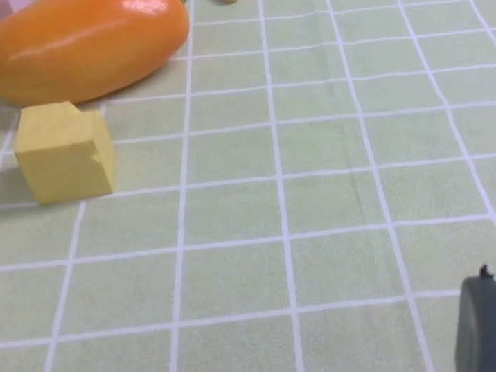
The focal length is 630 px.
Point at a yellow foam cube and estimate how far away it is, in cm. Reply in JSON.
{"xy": [64, 150], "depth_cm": 29.0}
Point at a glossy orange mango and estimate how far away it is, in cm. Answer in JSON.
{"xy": [95, 36], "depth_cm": 34.5}
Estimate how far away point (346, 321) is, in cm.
25.4
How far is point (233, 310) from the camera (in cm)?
26.0
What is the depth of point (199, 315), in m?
0.259
